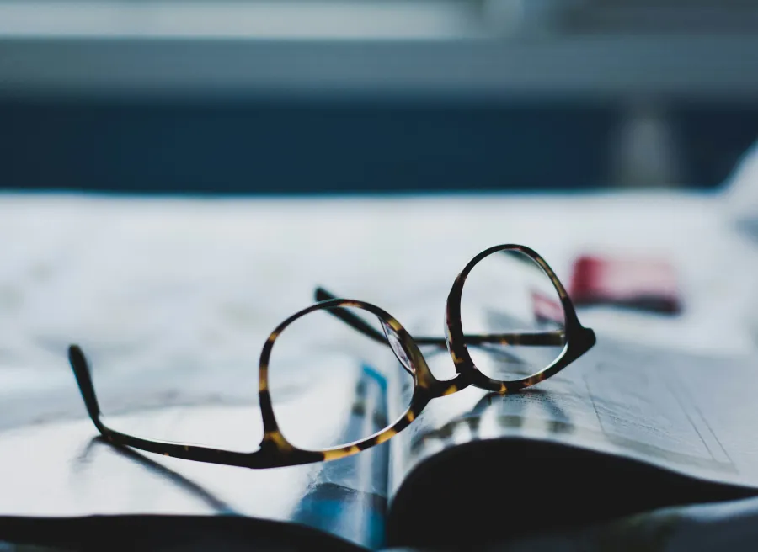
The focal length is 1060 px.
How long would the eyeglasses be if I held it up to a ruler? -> 0.151 metres
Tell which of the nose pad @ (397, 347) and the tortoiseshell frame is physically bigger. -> The tortoiseshell frame
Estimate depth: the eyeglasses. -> 0.351 metres
